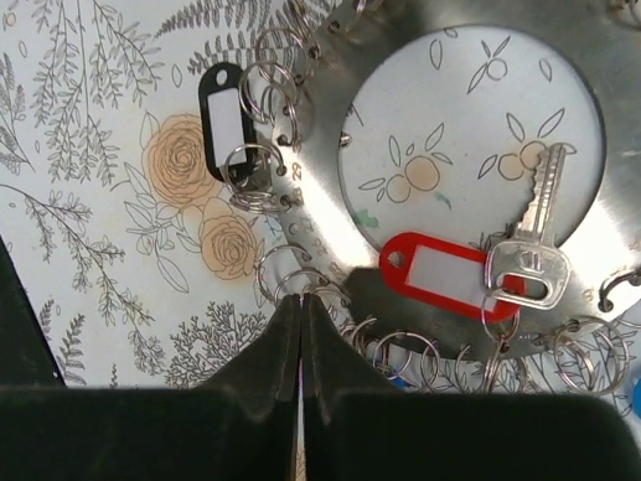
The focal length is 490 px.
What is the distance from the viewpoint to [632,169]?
152mm

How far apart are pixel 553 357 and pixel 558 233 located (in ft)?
0.136

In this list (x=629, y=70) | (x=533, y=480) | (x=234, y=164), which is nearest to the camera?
(x=533, y=480)

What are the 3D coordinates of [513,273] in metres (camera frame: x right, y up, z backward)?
(0.064, -0.011, -0.164)

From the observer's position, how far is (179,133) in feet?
0.669

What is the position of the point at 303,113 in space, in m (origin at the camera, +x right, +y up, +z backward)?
(-0.007, 0.048, -0.185)

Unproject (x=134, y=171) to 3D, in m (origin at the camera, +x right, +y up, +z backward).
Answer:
(-0.082, 0.030, -0.213)

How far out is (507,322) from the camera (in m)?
0.165

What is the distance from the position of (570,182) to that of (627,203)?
1.8 centimetres

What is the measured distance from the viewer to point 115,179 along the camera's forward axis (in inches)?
8.51

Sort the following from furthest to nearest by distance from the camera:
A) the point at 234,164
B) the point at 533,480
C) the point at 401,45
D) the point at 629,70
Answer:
1. the point at 234,164
2. the point at 401,45
3. the point at 629,70
4. the point at 533,480

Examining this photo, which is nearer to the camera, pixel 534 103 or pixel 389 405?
pixel 389 405

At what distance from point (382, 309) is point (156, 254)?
0.102m

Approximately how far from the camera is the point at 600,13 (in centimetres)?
15.2

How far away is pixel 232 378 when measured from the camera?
0.269ft

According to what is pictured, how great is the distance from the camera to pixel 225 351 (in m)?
0.204

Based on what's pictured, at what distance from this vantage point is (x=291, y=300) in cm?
13.8

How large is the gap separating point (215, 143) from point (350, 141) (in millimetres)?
57

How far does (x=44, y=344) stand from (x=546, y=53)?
253 millimetres

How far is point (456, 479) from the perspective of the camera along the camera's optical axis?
3.0cm

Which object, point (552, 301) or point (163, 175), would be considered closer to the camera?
point (552, 301)

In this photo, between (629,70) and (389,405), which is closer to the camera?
(389,405)

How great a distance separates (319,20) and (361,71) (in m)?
0.026
